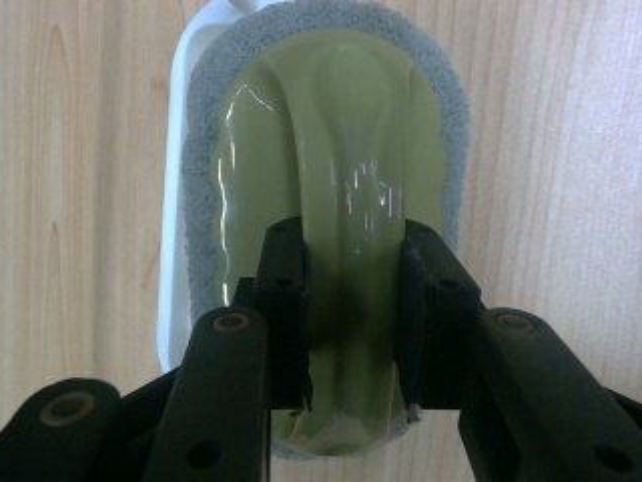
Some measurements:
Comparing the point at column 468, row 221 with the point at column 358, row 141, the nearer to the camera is the point at column 358, row 141.
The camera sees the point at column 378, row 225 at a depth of 9 cm.
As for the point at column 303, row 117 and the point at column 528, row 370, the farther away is the point at column 303, row 117.
